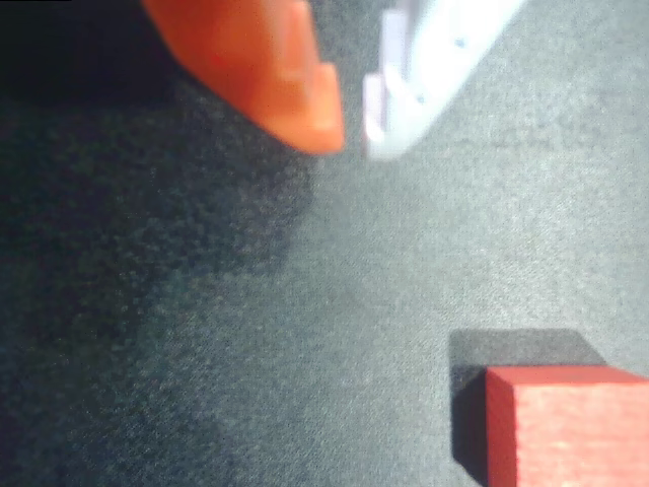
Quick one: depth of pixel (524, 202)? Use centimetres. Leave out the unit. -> 13.9
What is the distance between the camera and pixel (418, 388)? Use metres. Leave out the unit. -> 0.135
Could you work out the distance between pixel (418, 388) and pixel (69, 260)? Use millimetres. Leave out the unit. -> 77
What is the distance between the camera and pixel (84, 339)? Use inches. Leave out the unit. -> 5.3
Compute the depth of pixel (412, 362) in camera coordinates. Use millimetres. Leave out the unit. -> 135
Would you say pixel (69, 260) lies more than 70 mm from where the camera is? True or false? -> true
